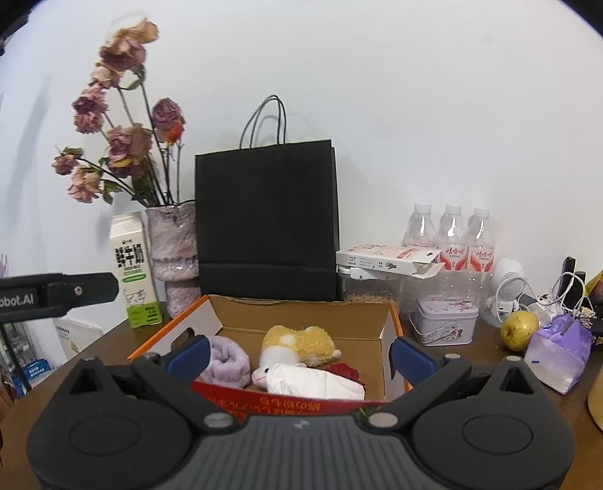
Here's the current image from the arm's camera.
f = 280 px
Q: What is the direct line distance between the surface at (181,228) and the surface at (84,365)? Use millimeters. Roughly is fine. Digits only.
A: 456
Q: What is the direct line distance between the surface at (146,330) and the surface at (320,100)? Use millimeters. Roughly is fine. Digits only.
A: 574
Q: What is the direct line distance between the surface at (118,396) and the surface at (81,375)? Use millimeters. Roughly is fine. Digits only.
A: 22
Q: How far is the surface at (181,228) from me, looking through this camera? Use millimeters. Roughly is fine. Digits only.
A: 481
